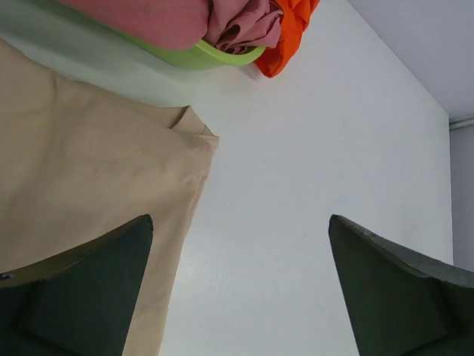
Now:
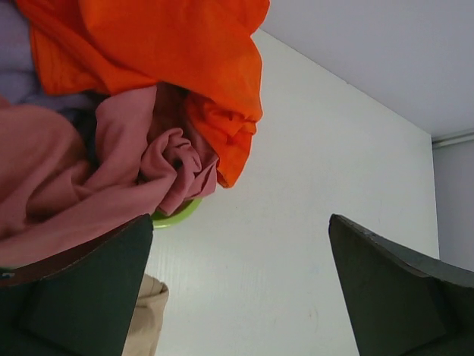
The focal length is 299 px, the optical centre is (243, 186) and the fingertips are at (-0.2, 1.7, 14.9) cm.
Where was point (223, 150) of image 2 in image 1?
[286, 8]
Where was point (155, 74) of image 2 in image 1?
out of view
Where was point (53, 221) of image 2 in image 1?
out of view
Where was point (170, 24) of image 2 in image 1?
out of view
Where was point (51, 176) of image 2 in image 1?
out of view
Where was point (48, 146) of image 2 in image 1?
out of view
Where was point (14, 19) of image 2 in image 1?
out of view
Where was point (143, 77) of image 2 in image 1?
out of view
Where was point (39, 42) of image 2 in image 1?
out of view
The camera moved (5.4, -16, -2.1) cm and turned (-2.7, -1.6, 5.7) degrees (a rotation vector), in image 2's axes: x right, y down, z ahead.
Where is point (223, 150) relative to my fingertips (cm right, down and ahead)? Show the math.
In image 1: (286, 8)
Lens distortion: small
Corrected for the turn = (286, 8) rotated by (2.7, 1.6, -5.7) degrees = (277, -16)
Disparity in y = -16 - 150 = -166 px
Pixels from centre = -16 - 186 = -202 px
Depth = (focal length · move down - pixels from centre · move ahead) / disparity = (299 · (-16) - (-202) · (-2.1)) / (-166) = (-4784 - 424.2) / (-166) = -5208.2 / (-166) = 31.4 cm
Right of the camera = (x - centre x) · depth / focal length = (223 - 243) · 31.4 / 299 = -2.1 cm
Down from the camera = (y - centre y) · depth / focal length = (150 - 186) · 31.4 / 299 = -3.8 cm
Offset = (right, down, depth) - fingertips = (-2.1, -3.8, 31.4) - (-0.2, 1.7, 14.9) = (-1.9, -5.5, 16.5) cm
If I closed now, would that point be between the fingertips? no
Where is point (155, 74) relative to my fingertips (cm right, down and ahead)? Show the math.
In image 1: out of view, so can't triangulate
Depth ≈ 25.6 cm
Right of the camera = (x - centre x) · depth / focal length = (155 - 243) · 25.6 / 299 = -7.5 cm
Down from the camera = (y - centre y) · depth / focal length = (74 - 186) · 25.6 / 299 = -9.6 cm
Offset = (right, down, depth) - fingertips = (-7.5, -9.6, 25.6) - (-0.2, 1.7, 14.9) = (-7.3, -11.3, 10.7) cm
If I closed now, would that point be between the fingertips? no
